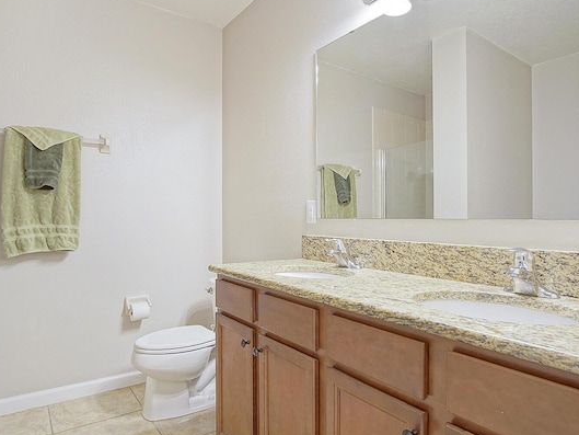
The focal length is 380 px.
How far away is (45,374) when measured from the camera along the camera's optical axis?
7.46 ft

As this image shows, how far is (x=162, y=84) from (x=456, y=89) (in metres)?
2.01

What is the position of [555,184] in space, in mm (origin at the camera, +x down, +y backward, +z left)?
(-103, -1148, -831)

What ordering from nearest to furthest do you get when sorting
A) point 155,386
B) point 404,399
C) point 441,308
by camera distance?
1. point 404,399
2. point 441,308
3. point 155,386

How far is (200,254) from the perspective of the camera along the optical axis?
283 cm

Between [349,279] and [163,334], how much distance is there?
136 cm

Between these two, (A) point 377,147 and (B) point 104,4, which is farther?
(B) point 104,4

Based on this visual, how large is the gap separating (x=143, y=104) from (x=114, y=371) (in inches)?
70.1

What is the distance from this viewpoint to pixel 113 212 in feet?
8.14

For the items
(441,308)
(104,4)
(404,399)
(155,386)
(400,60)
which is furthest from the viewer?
(104,4)

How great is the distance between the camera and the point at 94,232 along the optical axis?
242 centimetres

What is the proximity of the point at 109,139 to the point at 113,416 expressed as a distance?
1.64 meters

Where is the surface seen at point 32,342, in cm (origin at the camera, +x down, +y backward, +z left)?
(72, -224, 149)

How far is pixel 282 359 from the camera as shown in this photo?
1.29m

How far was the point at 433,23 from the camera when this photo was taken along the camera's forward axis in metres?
1.53

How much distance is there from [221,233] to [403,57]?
1.84 metres

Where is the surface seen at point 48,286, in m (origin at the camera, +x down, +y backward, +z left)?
(0.41, -2.28, 1.43)

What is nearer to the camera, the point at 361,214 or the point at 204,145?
the point at 361,214

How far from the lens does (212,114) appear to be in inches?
114

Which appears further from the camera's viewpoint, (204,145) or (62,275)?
(204,145)

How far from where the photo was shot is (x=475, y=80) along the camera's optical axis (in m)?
1.37

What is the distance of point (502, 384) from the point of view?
0.68 m

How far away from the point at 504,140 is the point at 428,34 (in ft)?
1.95
